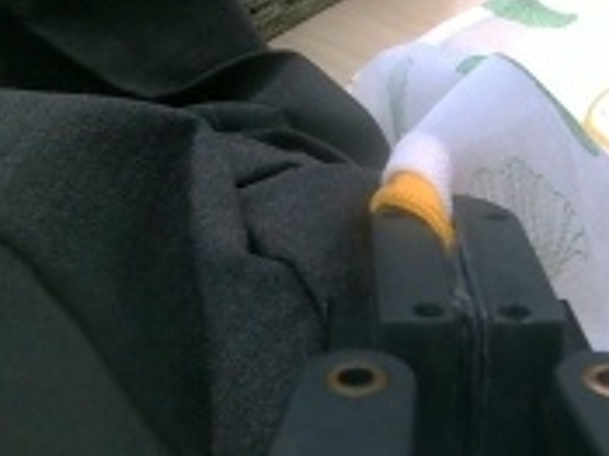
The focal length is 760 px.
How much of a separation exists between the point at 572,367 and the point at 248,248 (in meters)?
0.074

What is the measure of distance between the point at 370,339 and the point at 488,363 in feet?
0.045

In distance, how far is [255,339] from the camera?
0.119 metres

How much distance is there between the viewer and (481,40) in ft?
1.227

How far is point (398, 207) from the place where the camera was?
110mm

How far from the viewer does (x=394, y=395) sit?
68mm

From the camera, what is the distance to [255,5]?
1.282 feet

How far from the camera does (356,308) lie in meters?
0.092

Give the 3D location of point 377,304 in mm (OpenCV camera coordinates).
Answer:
(8, 8, 83)

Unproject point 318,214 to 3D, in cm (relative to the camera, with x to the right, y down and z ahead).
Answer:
(0.3, -0.3, 13.7)

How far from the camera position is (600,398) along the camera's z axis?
0.217 feet

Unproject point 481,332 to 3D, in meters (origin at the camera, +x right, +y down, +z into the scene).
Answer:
(0.019, 0.011, 0.079)

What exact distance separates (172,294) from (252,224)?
0.067 feet

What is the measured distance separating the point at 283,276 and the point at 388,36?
0.968ft

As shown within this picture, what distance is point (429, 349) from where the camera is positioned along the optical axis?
0.078 metres

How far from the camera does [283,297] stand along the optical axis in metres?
0.124
